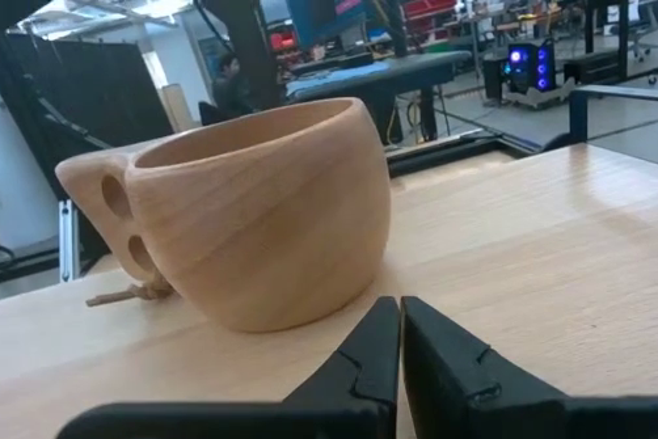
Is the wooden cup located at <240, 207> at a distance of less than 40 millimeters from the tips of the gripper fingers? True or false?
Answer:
false
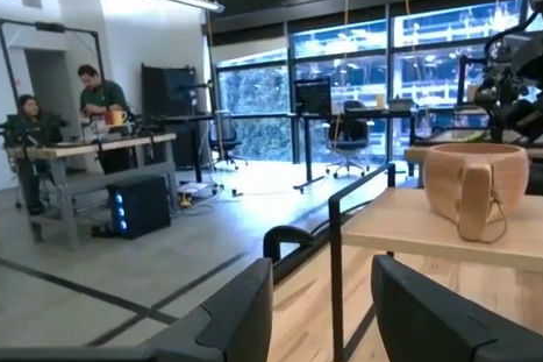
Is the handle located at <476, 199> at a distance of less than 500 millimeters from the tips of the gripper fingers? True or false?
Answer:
true
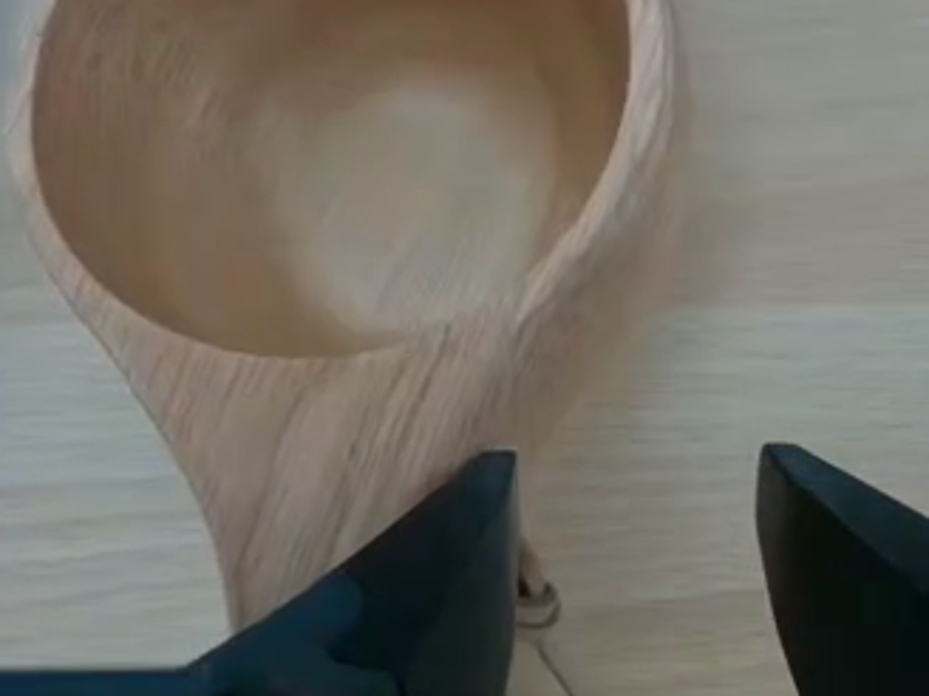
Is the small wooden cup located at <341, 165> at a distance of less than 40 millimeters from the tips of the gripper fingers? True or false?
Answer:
false
